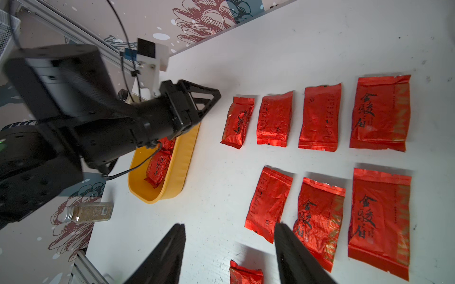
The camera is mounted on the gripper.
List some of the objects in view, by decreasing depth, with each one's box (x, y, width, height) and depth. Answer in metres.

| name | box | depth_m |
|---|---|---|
| clear spice jar | [58, 202, 56, 22] | 0.484 |
| red foil packet | [144, 150, 27, 38] | 0.427 |
| yellow plastic bin | [128, 124, 72, 80] | 0.362 |
| red foil packet | [220, 97, 35, 52] | 0.338 |
| red foil packet | [257, 91, 36, 56] | 0.286 |
| red foil packet | [245, 167, 48, 77] | 0.266 |
| red foil packet | [298, 83, 43, 69] | 0.254 |
| red foil packet | [293, 178, 53, 94] | 0.213 |
| red foil packet | [350, 75, 61, 77] | 0.210 |
| red foil packet | [348, 169, 63, 112] | 0.189 |

